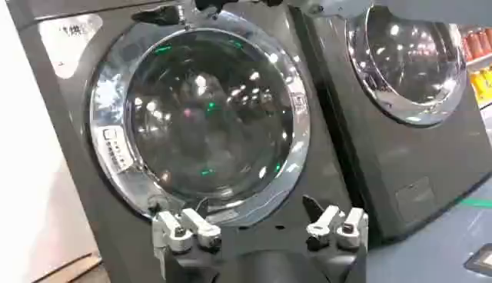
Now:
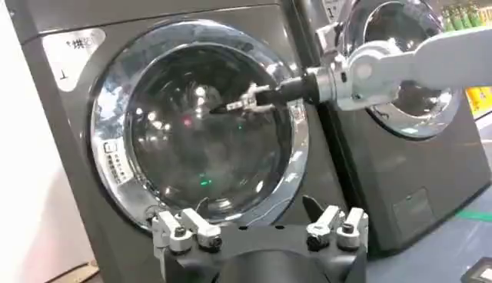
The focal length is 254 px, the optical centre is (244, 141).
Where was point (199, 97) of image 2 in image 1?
[199, 85]
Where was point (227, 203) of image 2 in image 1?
[228, 191]
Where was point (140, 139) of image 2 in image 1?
[140, 129]
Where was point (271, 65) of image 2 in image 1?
[274, 54]
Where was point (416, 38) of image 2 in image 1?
[421, 27]
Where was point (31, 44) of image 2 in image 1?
[28, 30]
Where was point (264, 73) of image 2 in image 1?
[267, 62]
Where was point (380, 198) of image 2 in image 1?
[383, 185]
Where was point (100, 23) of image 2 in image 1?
[97, 9]
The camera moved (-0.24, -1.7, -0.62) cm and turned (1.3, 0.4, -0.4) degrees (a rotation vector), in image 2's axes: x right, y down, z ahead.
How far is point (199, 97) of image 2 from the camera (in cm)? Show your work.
Same point in image 1: (199, 85)
Lens distortion: small
Corrected for the turn = (199, 85) rotated by (-1.3, -0.4, 0.4) degrees = (198, 91)
Shift in y = 91 - 97 = -6 px, too small to triangulate
Estimated depth: about 67.4 cm
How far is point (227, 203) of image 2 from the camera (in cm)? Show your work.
Same point in image 1: (228, 191)
Lens distortion: small
Corrected for the turn = (228, 191) rotated by (-1.3, -0.4, 0.4) degrees = (226, 197)
Shift in y = 197 - 203 = -6 px, too small to triangulate
Estimated depth: about 64.9 cm
